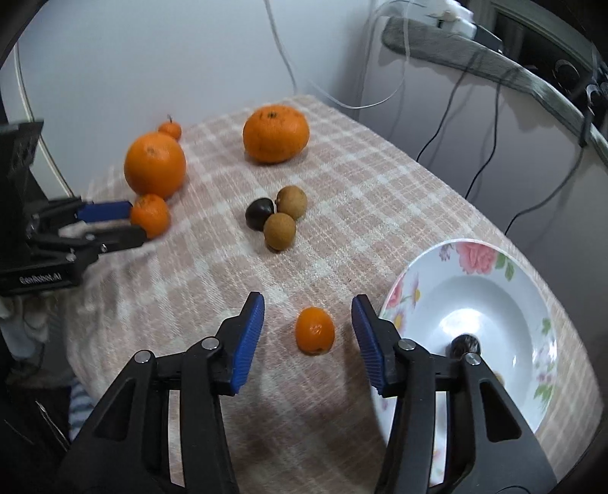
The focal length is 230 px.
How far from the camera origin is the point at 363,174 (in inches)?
9.26

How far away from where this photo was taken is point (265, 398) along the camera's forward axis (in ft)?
0.373

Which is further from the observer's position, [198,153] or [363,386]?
[198,153]

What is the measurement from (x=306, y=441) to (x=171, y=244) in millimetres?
177

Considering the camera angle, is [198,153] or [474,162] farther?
[474,162]

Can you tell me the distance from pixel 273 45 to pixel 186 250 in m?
0.349

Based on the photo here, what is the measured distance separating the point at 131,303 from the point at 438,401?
0.230 metres

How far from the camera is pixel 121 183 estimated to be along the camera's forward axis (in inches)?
8.71

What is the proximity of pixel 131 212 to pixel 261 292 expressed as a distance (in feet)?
0.433

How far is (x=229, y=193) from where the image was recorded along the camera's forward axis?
0.212 m

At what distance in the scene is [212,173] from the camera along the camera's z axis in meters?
0.229

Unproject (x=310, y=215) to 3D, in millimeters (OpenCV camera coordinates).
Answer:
(4, -21, 201)

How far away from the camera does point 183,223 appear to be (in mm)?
188

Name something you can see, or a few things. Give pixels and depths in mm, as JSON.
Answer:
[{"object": "small oval kumquat", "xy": [315, 330], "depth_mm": 127}, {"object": "glossy floral bowl", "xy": [490, 266], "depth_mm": 145}]

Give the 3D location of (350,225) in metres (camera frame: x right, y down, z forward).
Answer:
(0.038, -0.012, 0.197)

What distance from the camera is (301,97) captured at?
36.2cm

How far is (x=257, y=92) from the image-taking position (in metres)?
0.339
